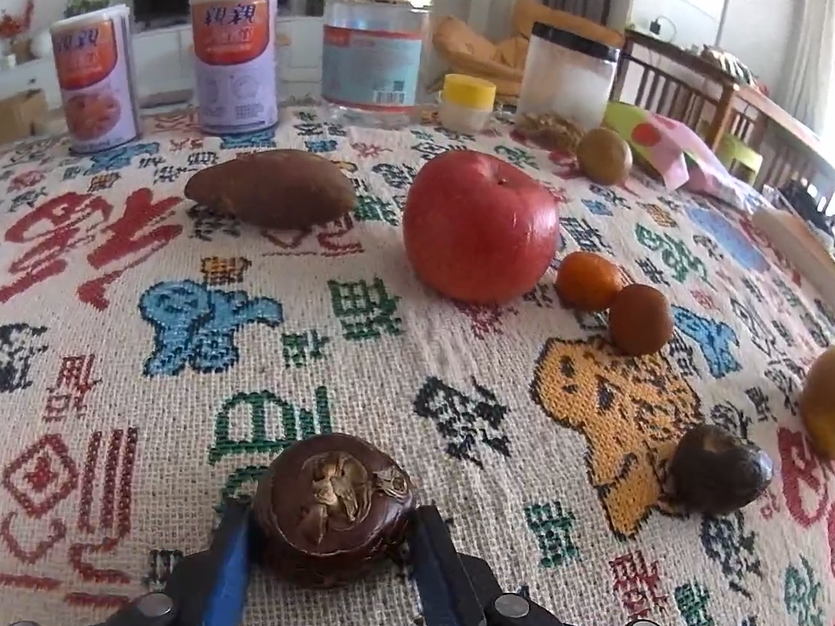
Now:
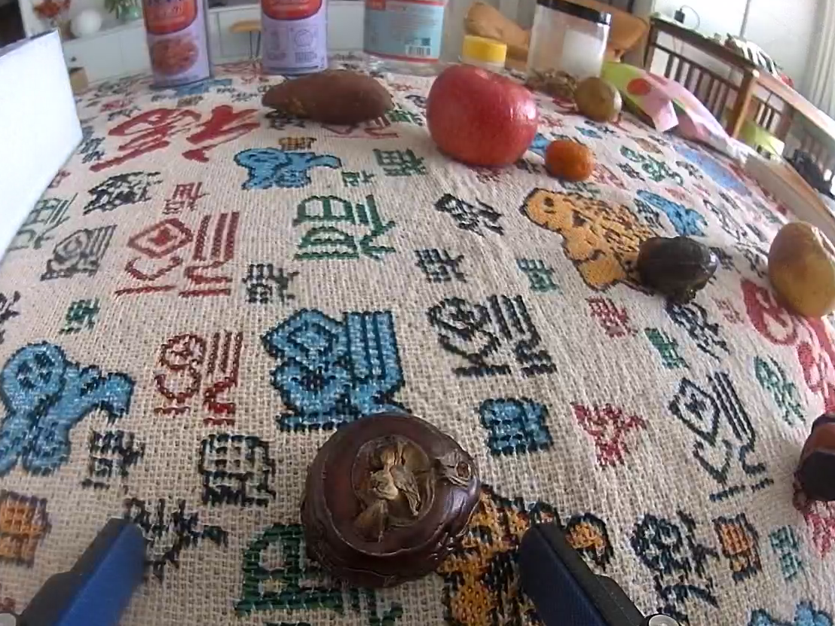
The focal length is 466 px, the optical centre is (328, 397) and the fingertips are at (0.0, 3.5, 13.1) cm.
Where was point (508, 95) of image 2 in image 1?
[521, 205]
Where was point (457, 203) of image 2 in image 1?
[445, 396]
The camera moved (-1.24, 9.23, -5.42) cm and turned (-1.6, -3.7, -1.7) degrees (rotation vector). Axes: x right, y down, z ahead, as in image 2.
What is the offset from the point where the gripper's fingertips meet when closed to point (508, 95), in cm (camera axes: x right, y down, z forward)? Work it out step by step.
Match in image 1: (521, 205)
Lens distortion: too large to triangulate
Depth by eye ≈ 20.3 cm
Right of the camera ≈ 9.9 cm
Down from the camera ≈ -16.6 cm
From the fingertips = (right, down, depth) - fingertips = (9.9, -16.6, 20.3) - (0.0, 3.5, 13.1) = (9.9, -20.1, 7.2) cm
Between the fingers? no
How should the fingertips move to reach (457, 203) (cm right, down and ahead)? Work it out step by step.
Match in image 1: (445, 396)
Lens distortion: too large to triangulate
Depth by eye ≈ 21.0 cm
Right of the camera ≈ 6.3 cm
Down from the camera ≈ -9.6 cm
From the fingertips = (right, down, depth) - fingertips = (6.3, -9.6, 21.0) - (0.0, 3.5, 13.1) = (6.3, -13.1, 7.9) cm
Between the fingers? no
